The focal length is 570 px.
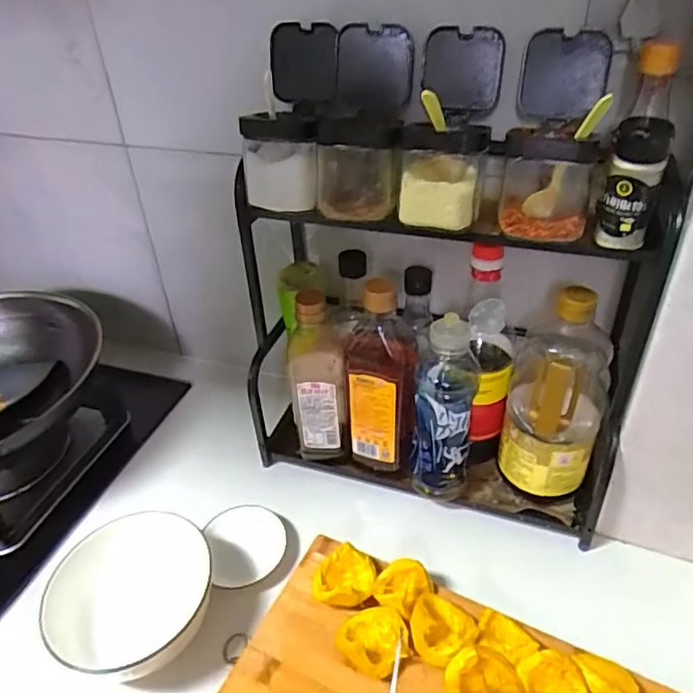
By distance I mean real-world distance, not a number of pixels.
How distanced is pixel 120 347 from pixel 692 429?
794 mm

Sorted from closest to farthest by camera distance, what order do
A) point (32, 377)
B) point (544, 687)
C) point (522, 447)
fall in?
point (544, 687), point (522, 447), point (32, 377)

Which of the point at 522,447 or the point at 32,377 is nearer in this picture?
the point at 522,447

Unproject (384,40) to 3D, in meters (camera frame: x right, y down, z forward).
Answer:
(0.036, -0.289, 0.520)

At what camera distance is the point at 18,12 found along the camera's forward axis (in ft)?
2.167

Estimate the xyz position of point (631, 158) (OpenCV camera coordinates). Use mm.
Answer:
(215, -142, 415)

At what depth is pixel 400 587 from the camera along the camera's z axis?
55.4 cm

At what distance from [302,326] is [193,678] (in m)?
0.348

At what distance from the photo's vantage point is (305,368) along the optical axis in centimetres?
66.7

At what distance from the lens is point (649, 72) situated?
419mm

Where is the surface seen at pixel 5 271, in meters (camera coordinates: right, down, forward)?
(-0.583, -0.129, 0.980)

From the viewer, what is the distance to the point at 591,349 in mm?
571

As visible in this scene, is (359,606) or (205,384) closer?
(359,606)

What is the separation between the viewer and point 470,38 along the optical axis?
0.493 metres

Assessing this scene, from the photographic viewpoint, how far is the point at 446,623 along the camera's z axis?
0.542 metres

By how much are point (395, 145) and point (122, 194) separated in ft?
1.602

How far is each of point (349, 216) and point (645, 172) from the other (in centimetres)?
24.9

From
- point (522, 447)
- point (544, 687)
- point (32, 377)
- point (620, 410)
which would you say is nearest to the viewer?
point (544, 687)

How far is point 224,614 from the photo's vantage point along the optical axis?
0.581 meters

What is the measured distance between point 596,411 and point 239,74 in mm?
530

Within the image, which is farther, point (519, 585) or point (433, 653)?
point (519, 585)

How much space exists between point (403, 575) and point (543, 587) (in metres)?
0.169

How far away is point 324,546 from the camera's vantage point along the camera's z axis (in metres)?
0.628
